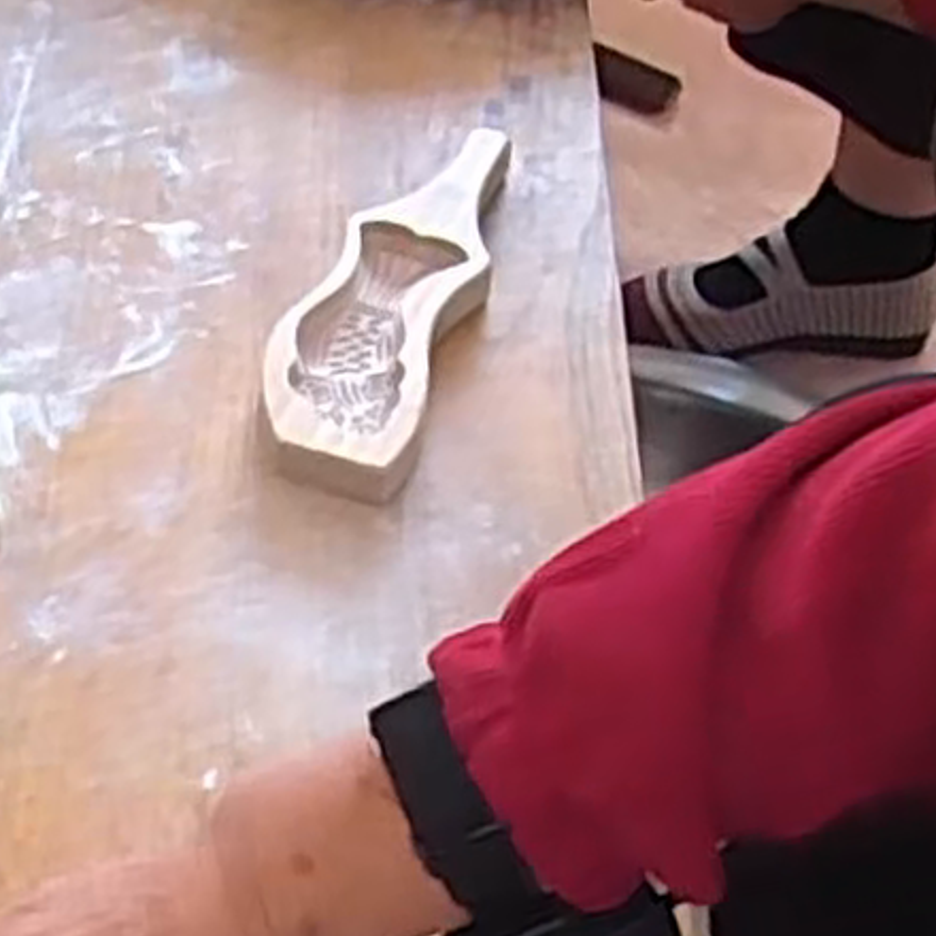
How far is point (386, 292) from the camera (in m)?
0.730
